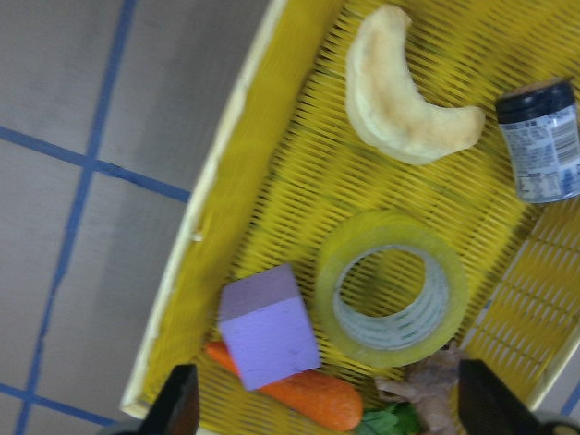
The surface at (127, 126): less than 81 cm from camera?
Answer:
yes
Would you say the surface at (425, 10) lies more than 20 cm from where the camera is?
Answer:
yes
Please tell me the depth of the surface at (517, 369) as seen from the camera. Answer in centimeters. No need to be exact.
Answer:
Its depth is about 32 cm.
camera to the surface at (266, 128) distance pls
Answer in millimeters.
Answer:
Roughly 308 mm from the viewpoint.
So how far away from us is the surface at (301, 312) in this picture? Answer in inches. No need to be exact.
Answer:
Estimated at 12 in.
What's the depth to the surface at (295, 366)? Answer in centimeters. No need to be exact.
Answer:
Estimated at 31 cm.
